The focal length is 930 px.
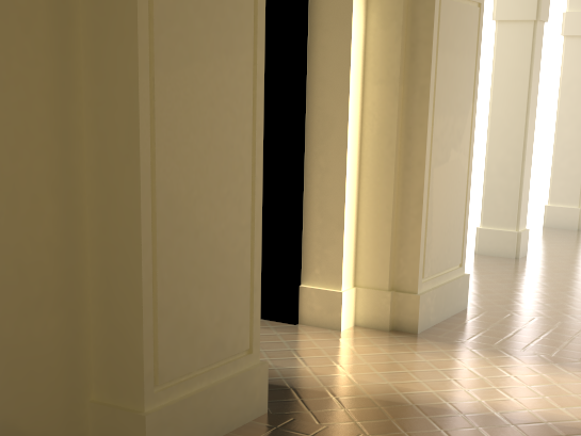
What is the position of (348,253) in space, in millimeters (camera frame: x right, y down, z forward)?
(615, 379, 9966)

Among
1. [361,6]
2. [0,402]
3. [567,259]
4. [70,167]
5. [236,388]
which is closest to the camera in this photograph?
[0,402]

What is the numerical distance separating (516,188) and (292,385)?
763cm

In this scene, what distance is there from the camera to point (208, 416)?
261 inches

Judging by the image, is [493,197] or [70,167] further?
[493,197]

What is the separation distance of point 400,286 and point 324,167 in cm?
150

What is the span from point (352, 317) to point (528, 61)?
6113 mm

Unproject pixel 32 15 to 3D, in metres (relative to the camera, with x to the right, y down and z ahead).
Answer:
(-1.49, -1.16, 5.65)

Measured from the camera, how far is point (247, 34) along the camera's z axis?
22.2ft

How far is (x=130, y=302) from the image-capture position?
604cm

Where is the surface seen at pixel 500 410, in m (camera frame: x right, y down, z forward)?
(1.73, 1.58, 7.51)

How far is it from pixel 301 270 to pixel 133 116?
4.57 meters

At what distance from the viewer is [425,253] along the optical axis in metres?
9.99

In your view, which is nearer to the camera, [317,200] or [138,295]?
[138,295]

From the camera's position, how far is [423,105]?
31.7 ft

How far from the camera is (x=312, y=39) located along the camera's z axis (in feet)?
32.2

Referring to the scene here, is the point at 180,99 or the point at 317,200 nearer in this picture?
the point at 180,99

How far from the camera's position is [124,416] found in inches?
241

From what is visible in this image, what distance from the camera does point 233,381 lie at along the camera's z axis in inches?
271

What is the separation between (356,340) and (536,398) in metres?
2.26

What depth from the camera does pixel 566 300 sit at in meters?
11.8

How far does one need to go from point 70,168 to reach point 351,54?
4.33 metres

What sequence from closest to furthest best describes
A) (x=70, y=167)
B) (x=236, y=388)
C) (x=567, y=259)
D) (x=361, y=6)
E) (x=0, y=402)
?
(x=0, y=402) < (x=70, y=167) < (x=236, y=388) < (x=361, y=6) < (x=567, y=259)
